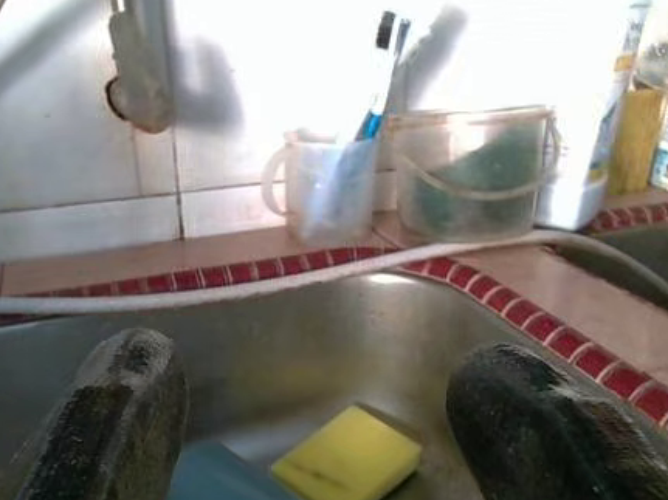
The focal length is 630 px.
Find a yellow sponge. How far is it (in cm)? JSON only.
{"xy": [351, 463], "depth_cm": 44.8}
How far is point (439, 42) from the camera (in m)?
0.49
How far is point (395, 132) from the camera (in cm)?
43.7
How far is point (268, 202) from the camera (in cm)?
49.5
